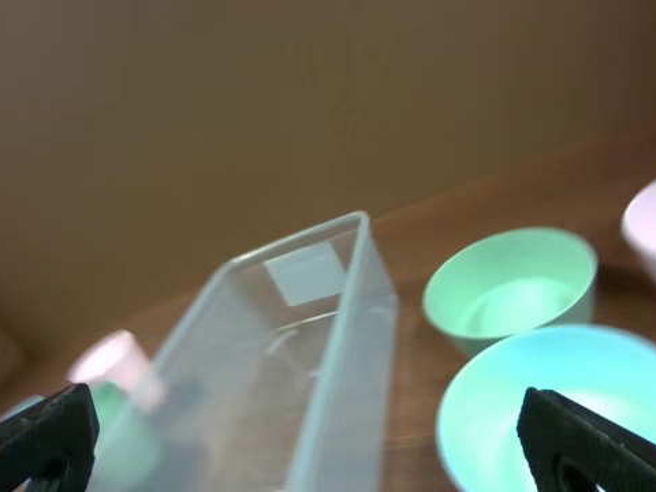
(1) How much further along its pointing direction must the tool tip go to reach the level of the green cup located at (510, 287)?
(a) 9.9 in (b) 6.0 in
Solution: a
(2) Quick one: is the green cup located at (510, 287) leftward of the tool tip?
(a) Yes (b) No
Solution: b
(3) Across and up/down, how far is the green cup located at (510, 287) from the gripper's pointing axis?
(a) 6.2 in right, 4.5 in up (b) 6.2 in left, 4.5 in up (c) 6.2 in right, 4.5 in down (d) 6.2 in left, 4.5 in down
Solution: c
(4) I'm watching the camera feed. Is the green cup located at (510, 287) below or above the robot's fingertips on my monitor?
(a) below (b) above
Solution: b
